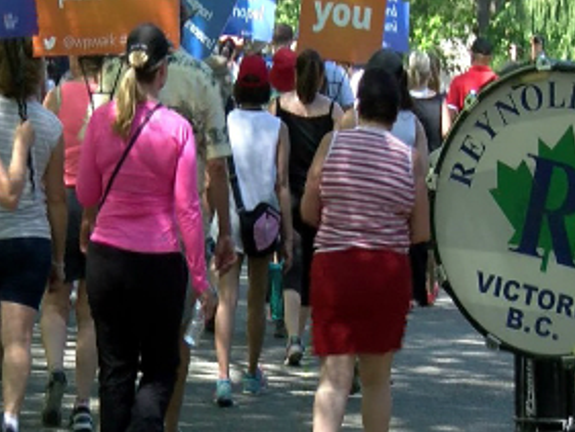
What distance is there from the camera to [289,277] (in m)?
13.6

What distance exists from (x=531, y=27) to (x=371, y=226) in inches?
1031

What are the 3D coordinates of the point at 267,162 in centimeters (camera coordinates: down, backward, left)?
(-31, -1259, 12)

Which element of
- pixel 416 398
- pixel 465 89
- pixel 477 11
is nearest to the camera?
pixel 416 398

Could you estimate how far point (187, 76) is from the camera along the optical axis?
10835 mm

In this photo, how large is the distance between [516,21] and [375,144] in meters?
27.3

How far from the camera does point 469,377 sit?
1365 cm

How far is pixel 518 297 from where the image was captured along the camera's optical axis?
21.5 feet

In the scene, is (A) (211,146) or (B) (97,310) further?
(A) (211,146)

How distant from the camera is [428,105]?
18070 mm

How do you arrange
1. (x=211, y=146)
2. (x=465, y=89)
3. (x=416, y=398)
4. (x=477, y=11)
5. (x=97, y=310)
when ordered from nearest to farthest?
(x=97, y=310), (x=211, y=146), (x=416, y=398), (x=465, y=89), (x=477, y=11)

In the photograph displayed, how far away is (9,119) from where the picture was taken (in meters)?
9.63

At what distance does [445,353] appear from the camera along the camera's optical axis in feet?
48.8

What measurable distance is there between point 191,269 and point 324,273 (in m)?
0.57

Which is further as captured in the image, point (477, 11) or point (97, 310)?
point (477, 11)

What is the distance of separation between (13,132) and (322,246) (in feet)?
4.83

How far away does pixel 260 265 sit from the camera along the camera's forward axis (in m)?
12.8

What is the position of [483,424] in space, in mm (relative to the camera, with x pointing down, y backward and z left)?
(1131, -11744, -1065)

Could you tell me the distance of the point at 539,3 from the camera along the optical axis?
3491 centimetres

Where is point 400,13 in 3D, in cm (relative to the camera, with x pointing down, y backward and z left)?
(-225, -2410, -125)

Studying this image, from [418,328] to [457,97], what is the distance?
630 centimetres

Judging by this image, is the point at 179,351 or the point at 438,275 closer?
the point at 438,275

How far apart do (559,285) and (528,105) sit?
569mm
